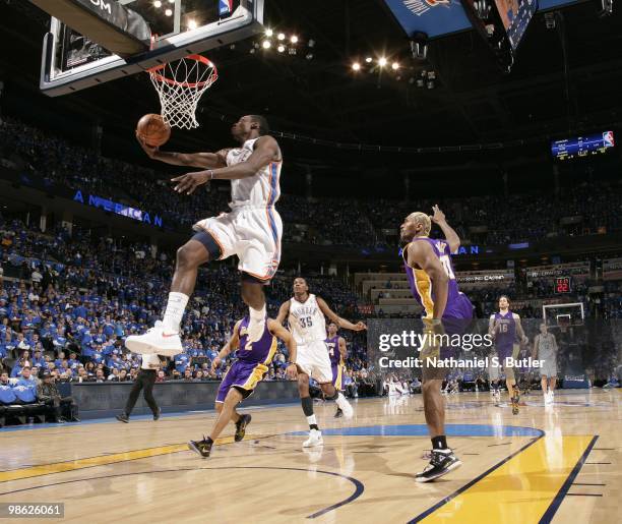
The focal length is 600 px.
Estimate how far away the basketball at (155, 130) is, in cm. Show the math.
Edges: (135, 131), (171, 131)
Physical size ≈ 24.7 cm
Size in the image = 171 - 135 = 36 px
Distance = focal length * physical size / size in the image = 600 * 24.7 / 36 = 411.7 cm
